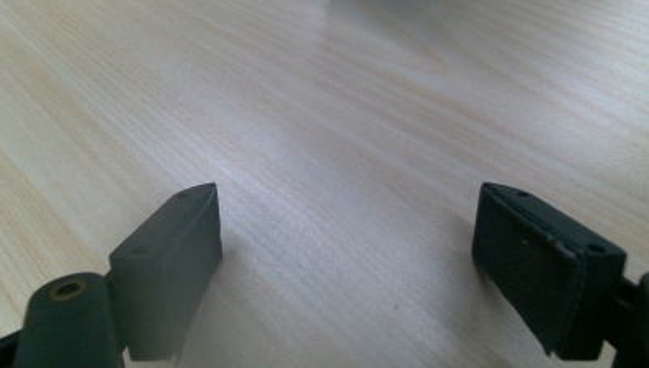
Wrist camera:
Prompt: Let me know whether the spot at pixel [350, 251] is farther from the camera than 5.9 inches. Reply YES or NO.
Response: NO.

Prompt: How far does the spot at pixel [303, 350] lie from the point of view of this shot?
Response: 3.8 inches.

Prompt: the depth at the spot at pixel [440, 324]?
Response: 3.9 inches.

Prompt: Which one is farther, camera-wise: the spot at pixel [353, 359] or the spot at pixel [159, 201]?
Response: The spot at pixel [159, 201] is more distant.

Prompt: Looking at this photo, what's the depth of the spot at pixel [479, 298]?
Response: That's 4.0 inches.

